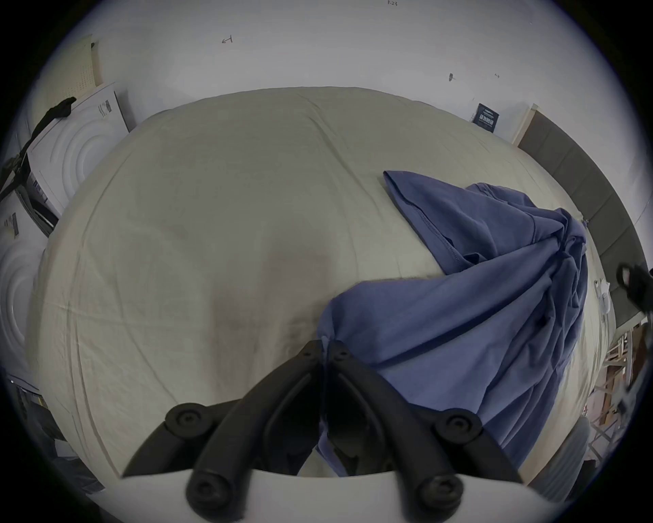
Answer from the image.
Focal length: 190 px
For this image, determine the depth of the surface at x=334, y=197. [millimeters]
174
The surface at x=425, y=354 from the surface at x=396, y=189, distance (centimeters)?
15.0
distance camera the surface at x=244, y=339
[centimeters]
10.9
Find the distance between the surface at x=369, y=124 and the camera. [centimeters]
28.7
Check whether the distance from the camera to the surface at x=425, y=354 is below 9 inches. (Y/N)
Y.
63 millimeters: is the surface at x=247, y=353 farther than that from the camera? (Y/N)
Y.
